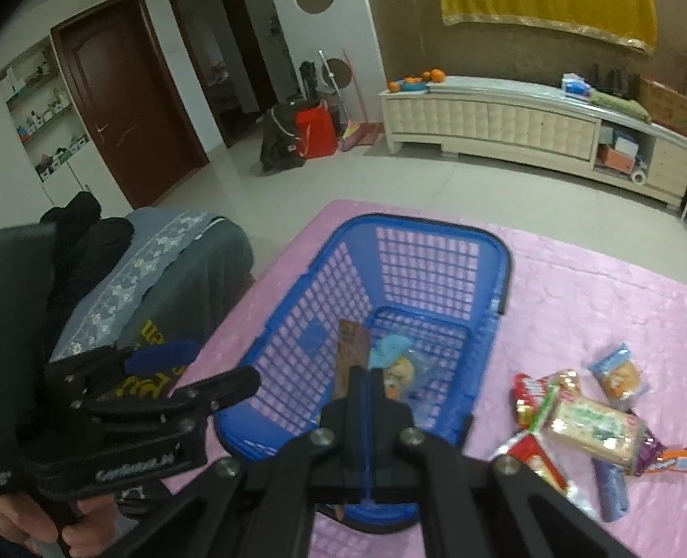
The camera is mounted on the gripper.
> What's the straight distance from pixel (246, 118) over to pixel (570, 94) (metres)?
approximately 3.456 m
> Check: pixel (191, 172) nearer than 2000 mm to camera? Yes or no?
no
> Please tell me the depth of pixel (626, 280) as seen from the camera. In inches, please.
approximately 12.2 in
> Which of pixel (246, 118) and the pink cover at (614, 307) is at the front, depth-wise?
the pink cover at (614, 307)
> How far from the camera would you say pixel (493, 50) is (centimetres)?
approximately 117.7 cm
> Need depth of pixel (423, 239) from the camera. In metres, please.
approximately 0.305 m
